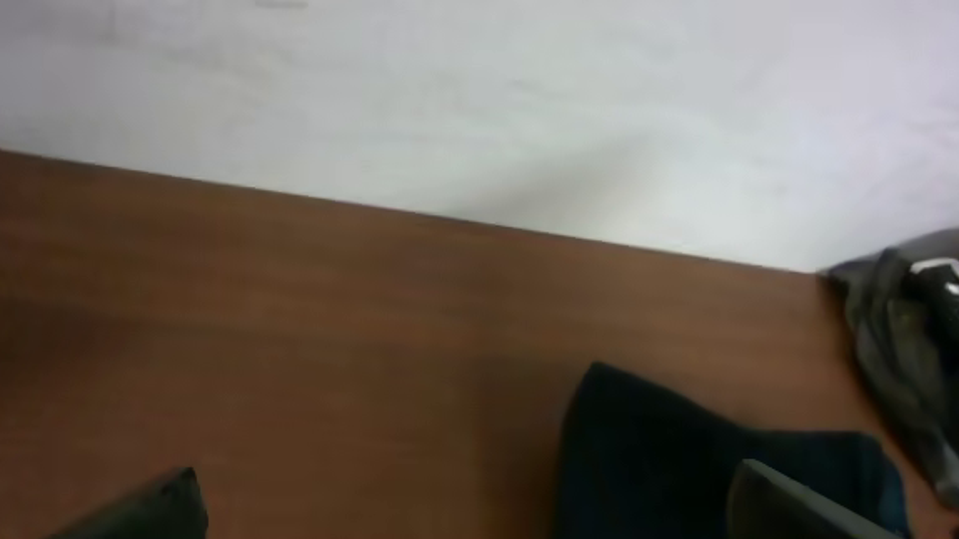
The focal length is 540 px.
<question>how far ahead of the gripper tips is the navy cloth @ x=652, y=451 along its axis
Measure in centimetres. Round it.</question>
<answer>24 cm</answer>
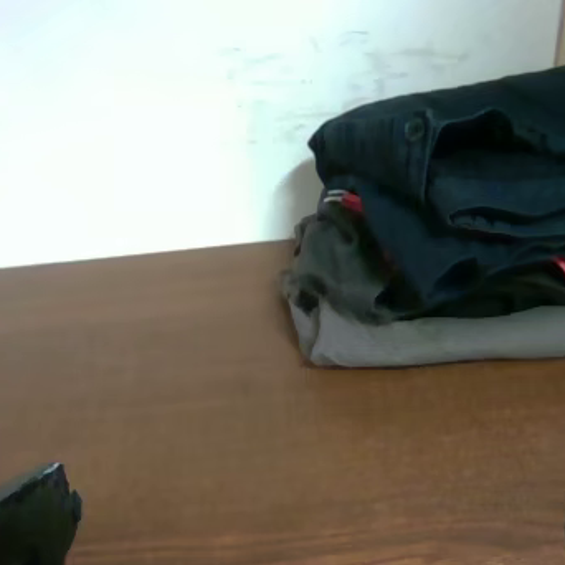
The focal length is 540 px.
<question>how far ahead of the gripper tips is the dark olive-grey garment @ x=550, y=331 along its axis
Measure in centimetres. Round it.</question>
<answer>28 cm</answer>
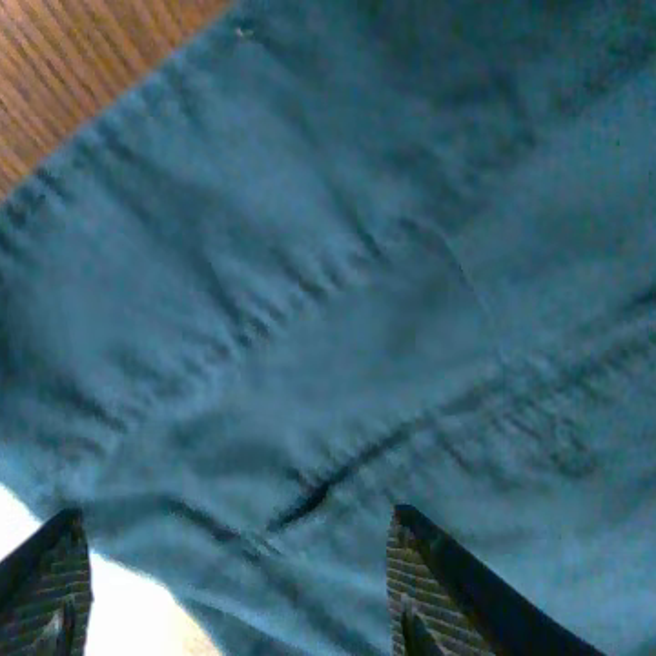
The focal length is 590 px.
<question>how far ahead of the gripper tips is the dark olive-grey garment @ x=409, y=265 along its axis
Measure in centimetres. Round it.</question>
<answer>4 cm</answer>
